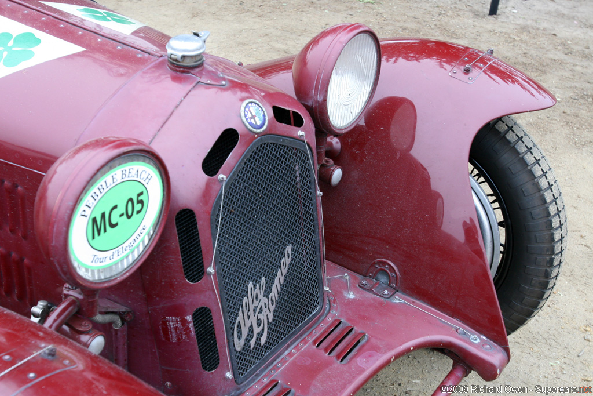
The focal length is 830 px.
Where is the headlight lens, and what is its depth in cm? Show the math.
Location: (337, 75)
Endpoints: (322, 130), (352, 24)
Apparent span = sqrt((352 - 322)**2 + (130 - 24)**2) = 110 px
True span ~ 21.7 cm
Distance = focal length * true span / apparent span = 830 * 21.7 / 110 = 163.7 cm
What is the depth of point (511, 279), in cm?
194.9
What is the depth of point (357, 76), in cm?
168.2
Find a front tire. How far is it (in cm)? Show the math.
Location: (519, 218)
Endpoints: (505, 116), (532, 316)
Apparent span = sqrt((532 - 505)**2 + (316 - 116)**2) = 202 px
True span ~ 45.8 cm
Distance = focal length * true span / apparent span = 830 * 45.8 / 202 = 188.2 cm
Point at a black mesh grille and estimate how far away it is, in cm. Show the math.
Location: (263, 246)
Endpoints: (256, 369), (274, 136)
Apparent span = sqrt((274 - 256)**2 + (369 - 136)**2) = 234 px
True span ~ 44.4 cm
Distance = focal length * true span / apparent span = 830 * 44.4 / 234 = 157.5 cm
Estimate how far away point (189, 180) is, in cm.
140.8
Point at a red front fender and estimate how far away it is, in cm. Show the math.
Location: (422, 174)
Endpoints: (417, 39), (422, 300)
Apparent span = sqrt((422 - 417)**2 + (300 - 39)**2) = 261 px
True span ~ 57.2 cm
Distance = focal length * true span / apparent span = 830 * 57.2 / 261 = 181.9 cm
